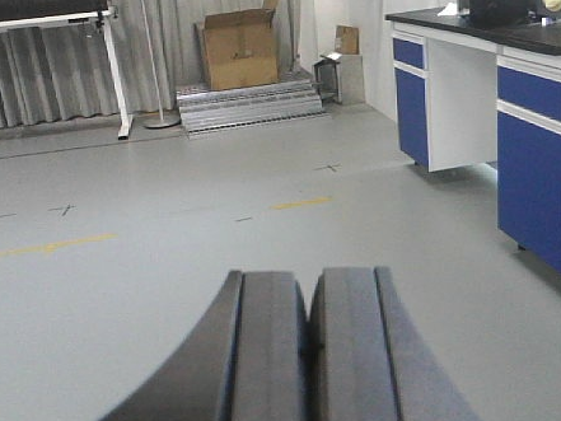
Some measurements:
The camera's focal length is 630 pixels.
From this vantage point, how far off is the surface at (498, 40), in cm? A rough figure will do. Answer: About 188 centimetres.
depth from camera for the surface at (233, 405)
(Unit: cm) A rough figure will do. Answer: About 9 centimetres.
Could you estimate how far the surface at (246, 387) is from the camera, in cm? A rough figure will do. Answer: About 9 centimetres.
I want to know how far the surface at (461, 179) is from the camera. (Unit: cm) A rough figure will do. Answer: About 283 centimetres.
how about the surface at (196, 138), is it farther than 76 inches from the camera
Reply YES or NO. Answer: YES.
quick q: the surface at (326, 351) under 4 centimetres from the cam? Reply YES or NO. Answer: NO.
